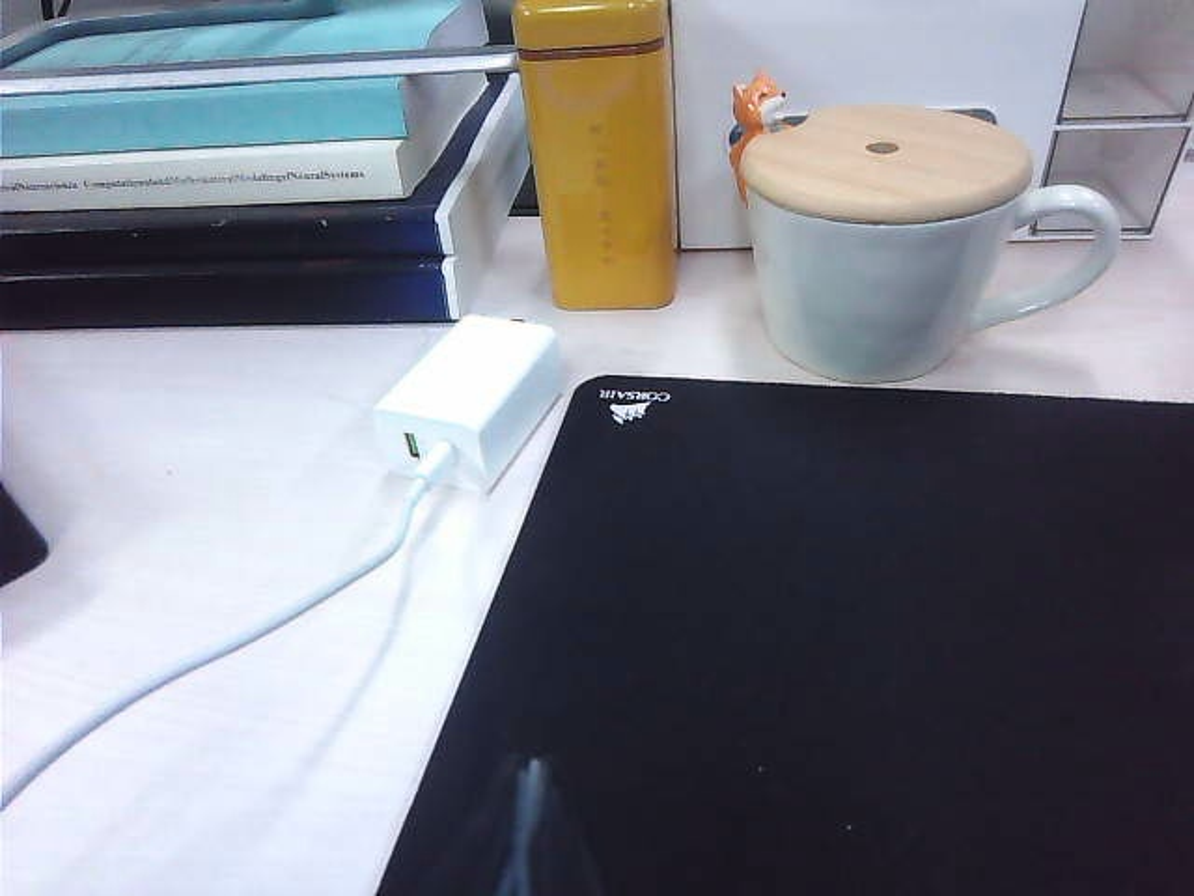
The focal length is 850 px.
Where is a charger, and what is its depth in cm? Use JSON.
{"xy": [471, 396], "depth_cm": 30.8}
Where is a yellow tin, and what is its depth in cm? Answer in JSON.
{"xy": [594, 152], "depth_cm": 35.8}
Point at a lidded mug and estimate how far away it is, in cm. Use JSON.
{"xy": [890, 241], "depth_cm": 29.3}
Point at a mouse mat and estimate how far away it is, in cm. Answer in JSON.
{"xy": [840, 637], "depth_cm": 24.0}
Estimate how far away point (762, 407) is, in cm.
32.8
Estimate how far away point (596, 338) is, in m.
0.385
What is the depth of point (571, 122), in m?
0.352
